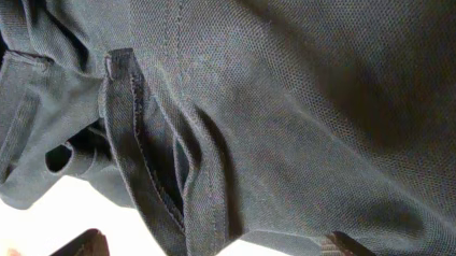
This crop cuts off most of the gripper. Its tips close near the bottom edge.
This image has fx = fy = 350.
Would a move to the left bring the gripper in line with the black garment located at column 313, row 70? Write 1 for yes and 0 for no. 0
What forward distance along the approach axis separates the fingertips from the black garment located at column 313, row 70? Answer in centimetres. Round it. Estimated 4 cm.
